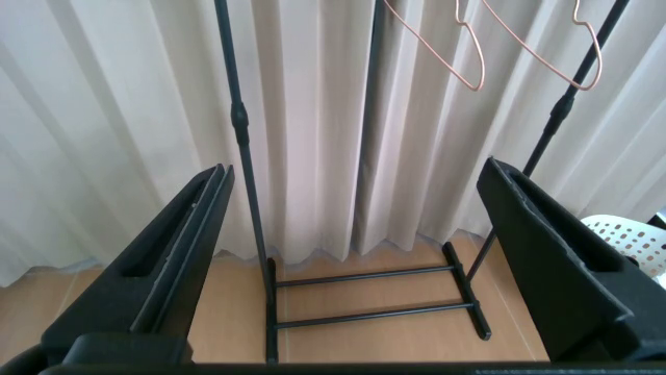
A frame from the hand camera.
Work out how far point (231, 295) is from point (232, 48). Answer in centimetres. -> approx. 97.9 centimetres
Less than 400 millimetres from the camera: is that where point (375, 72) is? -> no
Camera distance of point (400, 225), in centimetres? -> approx. 134.4 centimetres
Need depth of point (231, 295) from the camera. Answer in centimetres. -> approx. 129.5 centimetres
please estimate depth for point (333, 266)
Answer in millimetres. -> approx. 1390 millimetres
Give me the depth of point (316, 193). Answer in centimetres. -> approx. 121.1 centimetres
